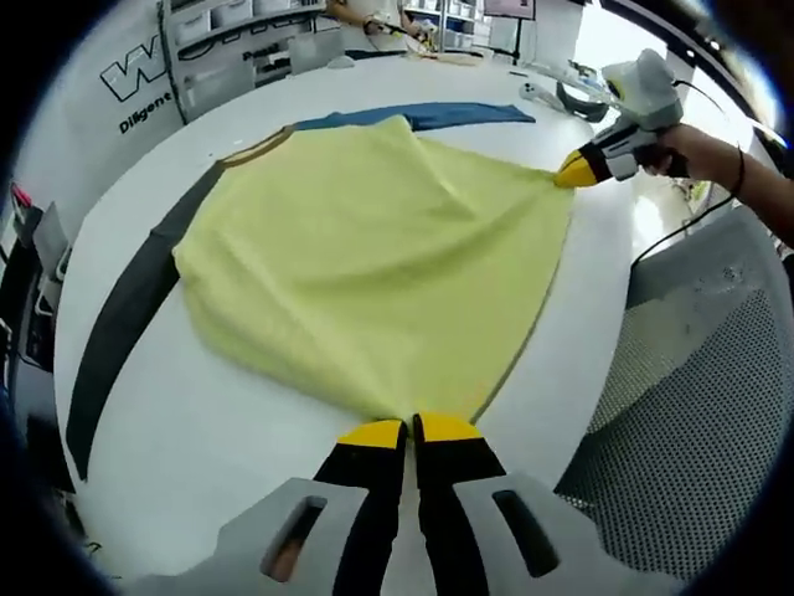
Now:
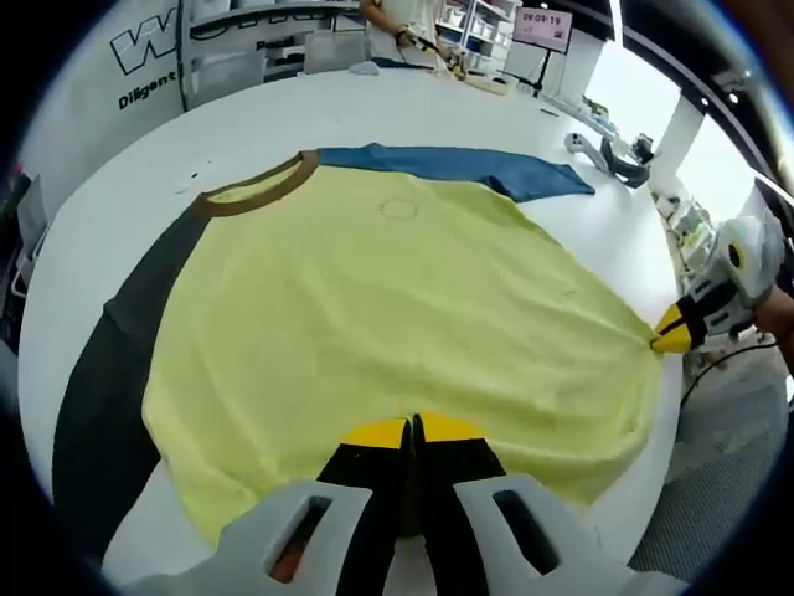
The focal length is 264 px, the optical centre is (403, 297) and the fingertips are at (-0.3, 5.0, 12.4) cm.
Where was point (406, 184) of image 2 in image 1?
[351, 130]
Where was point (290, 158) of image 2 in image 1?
[277, 131]
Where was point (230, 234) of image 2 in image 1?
[237, 173]
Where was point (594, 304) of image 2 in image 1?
[499, 175]
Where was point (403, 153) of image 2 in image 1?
[356, 114]
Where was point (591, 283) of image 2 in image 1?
[494, 164]
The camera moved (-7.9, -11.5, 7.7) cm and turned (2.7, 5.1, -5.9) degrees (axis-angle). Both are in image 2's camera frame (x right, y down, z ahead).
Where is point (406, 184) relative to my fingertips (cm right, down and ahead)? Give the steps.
Same point in image 1: (351, 130)
Lens distortion: too large to triangulate
Estimated depth ≈ 23.0 cm
Right of the camera ≈ 0.3 cm
Down from the camera ≈ -10.5 cm
From the fingertips = (right, down, depth) − fingertips = (0.3, -10.5, 23.0) − (-0.3, 5.0, 12.4) = (0.6, -15.5, 10.6) cm
Between the fingers? no
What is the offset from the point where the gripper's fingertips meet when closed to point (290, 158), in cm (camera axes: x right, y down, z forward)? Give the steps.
Same point in image 1: (277, 131)
Lens distortion: too large to triangulate
Estimated depth ≈ 24.3 cm
Right of the camera ≈ -12.4 cm
Down from the camera ≈ -15.3 cm
From the fingertips = (right, down, depth) − fingertips = (-12.4, -15.3, 24.3) − (-0.3, 5.0, 12.4) = (-12.1, -20.3, 11.9) cm
Between the fingers? no
